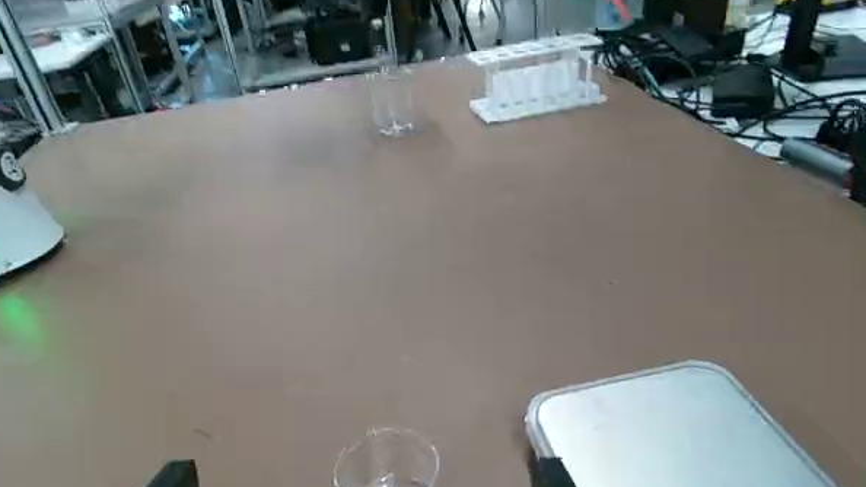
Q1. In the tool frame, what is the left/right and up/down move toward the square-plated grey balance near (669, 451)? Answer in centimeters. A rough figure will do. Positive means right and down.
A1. (17, 8)

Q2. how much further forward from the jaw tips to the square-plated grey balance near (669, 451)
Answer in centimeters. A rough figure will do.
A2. 17

